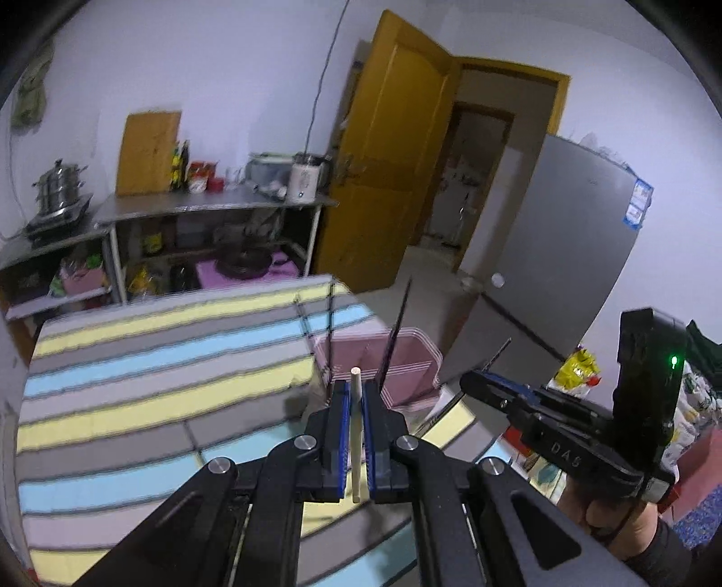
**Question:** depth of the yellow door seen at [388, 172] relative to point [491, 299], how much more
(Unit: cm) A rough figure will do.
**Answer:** 47 cm

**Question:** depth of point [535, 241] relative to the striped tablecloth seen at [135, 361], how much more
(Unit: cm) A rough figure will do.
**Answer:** 53 cm

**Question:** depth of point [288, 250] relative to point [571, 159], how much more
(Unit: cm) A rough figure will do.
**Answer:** 97 cm

